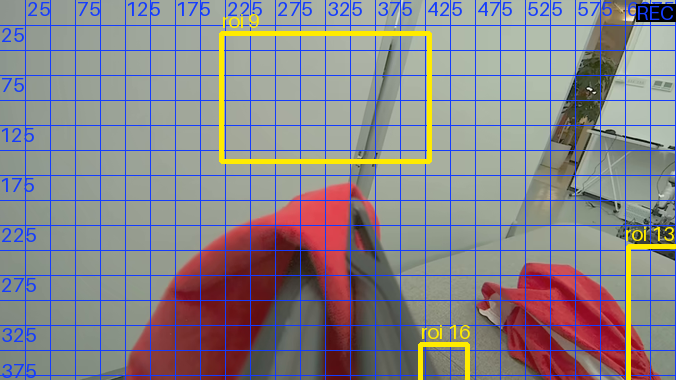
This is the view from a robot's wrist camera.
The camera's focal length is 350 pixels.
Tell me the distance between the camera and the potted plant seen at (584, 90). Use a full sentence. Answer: The camera depth at the potted plant seen at (584, 90) is 387.7 cm.
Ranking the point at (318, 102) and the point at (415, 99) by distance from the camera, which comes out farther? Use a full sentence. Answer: For the point at (318, 102) versus the point at (415, 99), the deeper object is the point at (415, 99).
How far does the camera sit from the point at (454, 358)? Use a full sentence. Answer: Along the camera's viewing axis, the point at (454, 358) is 46.1 cm out.
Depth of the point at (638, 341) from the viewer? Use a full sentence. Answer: The camera is separated from the point at (638, 341) by 40.8 cm.
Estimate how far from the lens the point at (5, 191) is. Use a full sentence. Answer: Relative to the camera, the point at (5, 191) sits at a depth of 40.6 cm.
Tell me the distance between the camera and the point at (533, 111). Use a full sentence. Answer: The point at (533, 111) has a depth from the camera of 120.5 cm.
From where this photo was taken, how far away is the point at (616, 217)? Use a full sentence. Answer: Looking through the camera, the point at (616, 217) is about 327.1 cm away.
